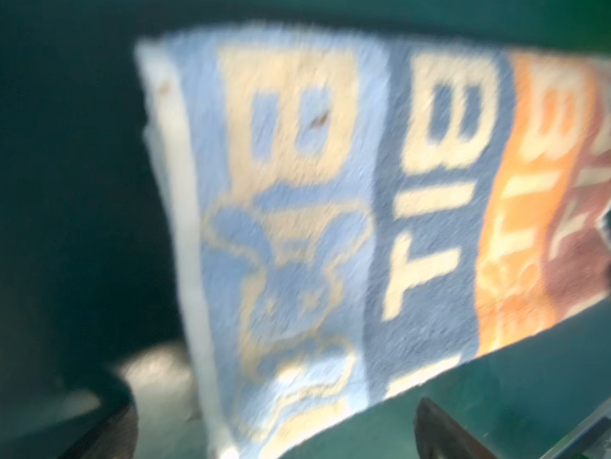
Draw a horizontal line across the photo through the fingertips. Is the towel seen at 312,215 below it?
no
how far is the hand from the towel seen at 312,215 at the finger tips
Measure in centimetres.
5.9 cm
